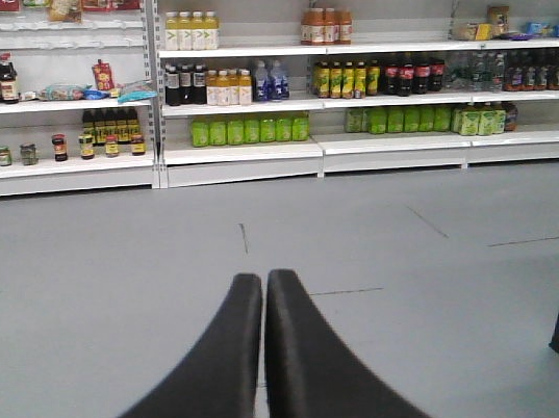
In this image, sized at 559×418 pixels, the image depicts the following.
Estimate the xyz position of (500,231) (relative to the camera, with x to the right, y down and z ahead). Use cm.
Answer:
(94.5, 9.3, 226.2)

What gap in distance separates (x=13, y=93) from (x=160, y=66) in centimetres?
72.9

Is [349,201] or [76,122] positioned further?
[76,122]

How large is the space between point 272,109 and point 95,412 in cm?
180.4

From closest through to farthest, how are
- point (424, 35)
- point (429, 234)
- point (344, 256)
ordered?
point (344, 256)
point (429, 234)
point (424, 35)

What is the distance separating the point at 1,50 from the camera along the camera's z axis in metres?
2.591

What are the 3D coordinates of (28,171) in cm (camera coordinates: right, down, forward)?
(-123.1, -18.7, 250.6)

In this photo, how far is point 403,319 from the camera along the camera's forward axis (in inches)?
65.49

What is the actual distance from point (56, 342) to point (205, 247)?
2.280ft

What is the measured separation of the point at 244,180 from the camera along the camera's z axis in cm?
276.7

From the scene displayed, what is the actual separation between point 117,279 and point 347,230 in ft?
3.196

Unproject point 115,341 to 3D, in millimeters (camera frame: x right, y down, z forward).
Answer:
(-485, 390, 1542)

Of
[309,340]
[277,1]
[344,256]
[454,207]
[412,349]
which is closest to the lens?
[309,340]

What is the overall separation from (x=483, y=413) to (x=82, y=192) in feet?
6.757

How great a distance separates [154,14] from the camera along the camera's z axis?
2.628m

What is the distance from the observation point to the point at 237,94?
2.658 m

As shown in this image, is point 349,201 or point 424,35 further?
point 424,35

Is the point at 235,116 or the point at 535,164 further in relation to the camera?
the point at 535,164

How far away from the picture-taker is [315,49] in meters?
2.670

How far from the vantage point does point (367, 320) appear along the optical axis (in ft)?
5.429

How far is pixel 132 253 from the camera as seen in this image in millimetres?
2040

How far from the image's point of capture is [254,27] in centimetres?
282.6

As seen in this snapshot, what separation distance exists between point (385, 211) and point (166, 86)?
128.8 cm
